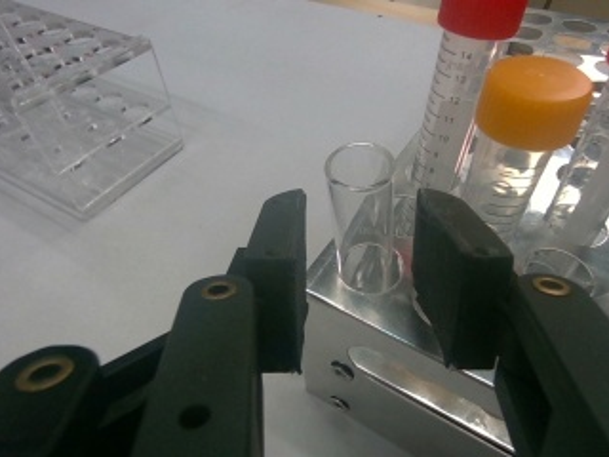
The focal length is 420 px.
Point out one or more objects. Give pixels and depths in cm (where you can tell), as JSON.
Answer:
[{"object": "metal tube rack", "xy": [385, 376], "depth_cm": 12.2}, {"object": "red-capped tube", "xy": [467, 86], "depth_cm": 11.2}, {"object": "uncapped clear glass tube", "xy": [362, 216]}]

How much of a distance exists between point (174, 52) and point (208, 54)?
0.103 ft

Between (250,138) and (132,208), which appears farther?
(250,138)

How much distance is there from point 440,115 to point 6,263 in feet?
0.73

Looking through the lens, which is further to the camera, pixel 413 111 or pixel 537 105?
pixel 413 111

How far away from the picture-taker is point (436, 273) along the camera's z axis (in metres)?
0.08

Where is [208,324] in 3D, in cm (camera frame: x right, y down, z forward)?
(-1.4, 1.5, 6.4)

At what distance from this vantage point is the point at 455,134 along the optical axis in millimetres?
124

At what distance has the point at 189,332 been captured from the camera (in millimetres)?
62

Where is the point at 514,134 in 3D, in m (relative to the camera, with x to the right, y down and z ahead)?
(0.042, -0.019, 0.080)

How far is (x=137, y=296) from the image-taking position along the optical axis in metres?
0.20

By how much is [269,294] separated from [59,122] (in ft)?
0.67

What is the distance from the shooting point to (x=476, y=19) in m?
0.10

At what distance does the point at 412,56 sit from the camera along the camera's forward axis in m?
0.36

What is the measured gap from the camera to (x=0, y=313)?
200 millimetres

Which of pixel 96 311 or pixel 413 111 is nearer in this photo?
pixel 96 311

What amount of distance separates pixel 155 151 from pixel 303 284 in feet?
0.72

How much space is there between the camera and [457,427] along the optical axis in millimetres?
115
